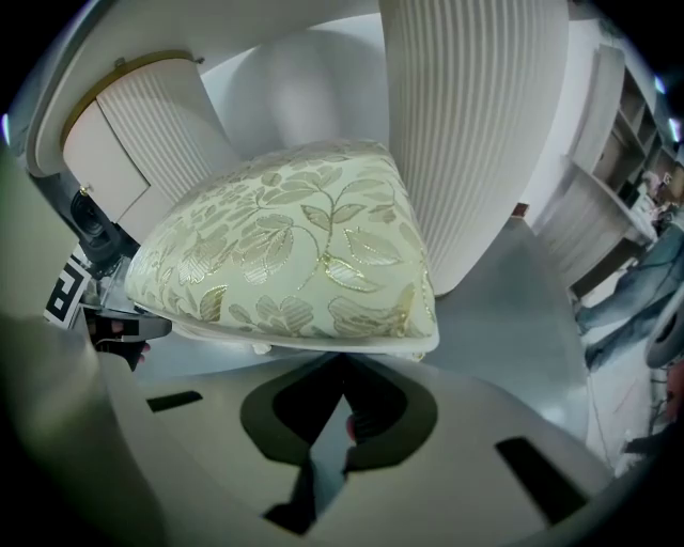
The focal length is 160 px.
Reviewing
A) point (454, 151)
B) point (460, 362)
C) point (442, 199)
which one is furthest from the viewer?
point (460, 362)

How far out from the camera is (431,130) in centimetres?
18.1

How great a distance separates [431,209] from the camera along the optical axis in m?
0.274

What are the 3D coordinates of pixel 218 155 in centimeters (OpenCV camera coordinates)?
(-29.3, -26.9, 27.2)

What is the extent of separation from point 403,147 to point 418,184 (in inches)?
2.85

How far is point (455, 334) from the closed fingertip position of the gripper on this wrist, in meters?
0.469

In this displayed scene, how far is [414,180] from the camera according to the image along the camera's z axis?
260 mm

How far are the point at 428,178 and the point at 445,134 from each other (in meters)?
0.081

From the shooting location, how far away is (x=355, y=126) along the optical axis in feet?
1.524

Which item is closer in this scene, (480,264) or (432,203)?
(432,203)

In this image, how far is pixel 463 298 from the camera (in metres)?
0.461

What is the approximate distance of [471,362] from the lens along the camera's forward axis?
1.147ft

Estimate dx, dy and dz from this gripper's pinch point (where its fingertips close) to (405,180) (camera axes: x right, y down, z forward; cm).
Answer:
(12.5, -22.7, 16.9)

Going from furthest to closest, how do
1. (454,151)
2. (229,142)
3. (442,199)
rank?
(229,142) → (442,199) → (454,151)

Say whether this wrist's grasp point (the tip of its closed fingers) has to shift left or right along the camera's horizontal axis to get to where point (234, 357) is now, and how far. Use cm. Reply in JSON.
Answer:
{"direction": "left", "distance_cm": 34.6}

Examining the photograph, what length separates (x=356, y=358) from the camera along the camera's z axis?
0.088m

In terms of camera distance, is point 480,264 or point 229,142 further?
point 480,264

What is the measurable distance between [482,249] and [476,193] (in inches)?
6.08

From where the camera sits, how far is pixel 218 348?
1.431 feet

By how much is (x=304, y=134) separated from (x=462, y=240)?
2.103 feet

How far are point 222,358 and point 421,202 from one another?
706 millimetres

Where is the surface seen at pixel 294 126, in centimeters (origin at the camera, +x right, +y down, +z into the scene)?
(-18.6, -54.1, 47.2)

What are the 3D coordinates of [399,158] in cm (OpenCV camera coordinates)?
(10.5, -21.3, 26.2)

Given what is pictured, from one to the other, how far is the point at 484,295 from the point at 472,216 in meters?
0.379

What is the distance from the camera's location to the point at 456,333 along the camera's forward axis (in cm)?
40.3

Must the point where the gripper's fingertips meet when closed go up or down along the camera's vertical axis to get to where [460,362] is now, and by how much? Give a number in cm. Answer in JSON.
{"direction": "down", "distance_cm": 20.4}
